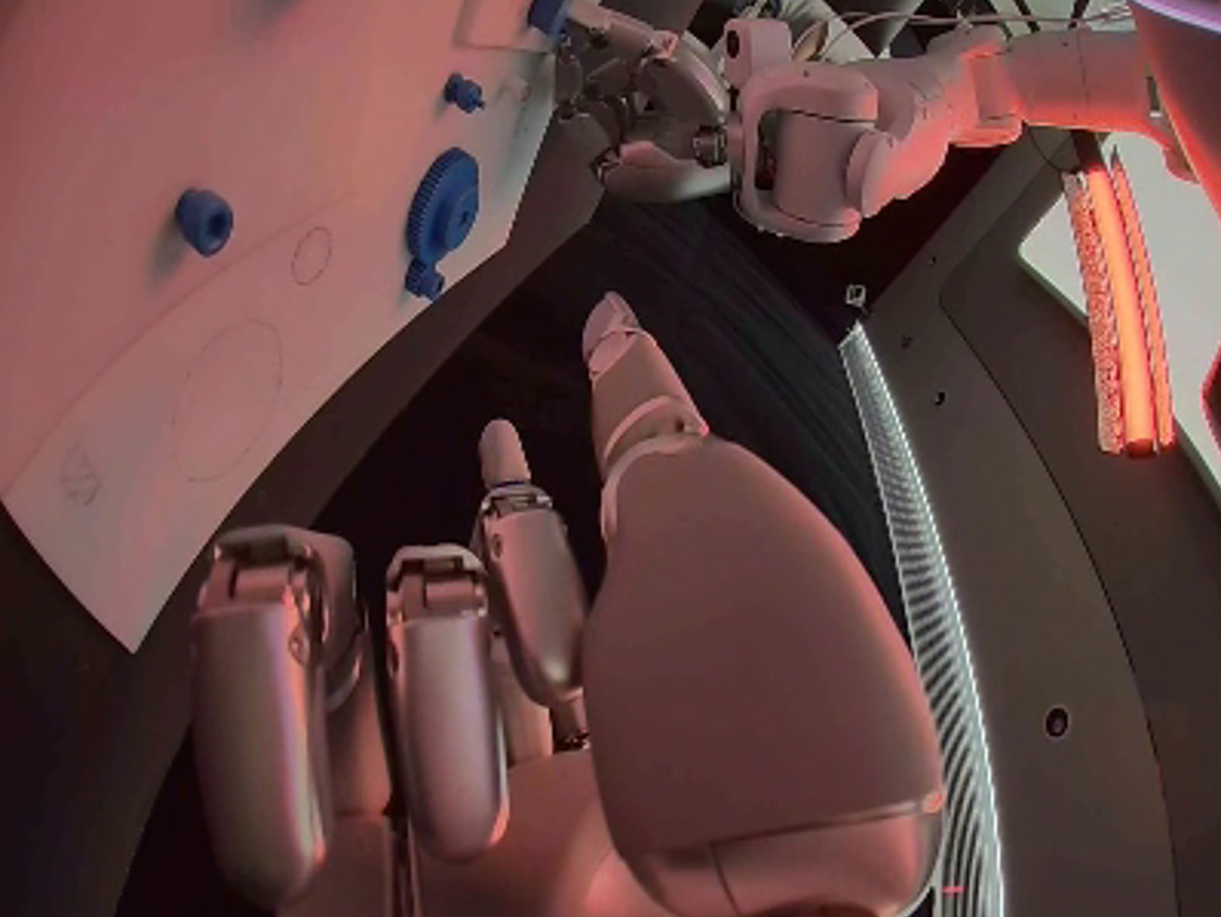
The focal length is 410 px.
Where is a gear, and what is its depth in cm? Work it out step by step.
Pixel: (446, 210)
Endpoints: (412, 291), (466, 154)
Apparent span = √((466 − 412)² + (291 − 154)²) = 147 px
Actual span ≈ 7.8 cm
Depth = focal length × actual span / apparent span = 410 × 7.8 / 147 = 21.8 cm
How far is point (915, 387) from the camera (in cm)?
189.5
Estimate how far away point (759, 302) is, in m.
1.980
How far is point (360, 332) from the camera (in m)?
0.216
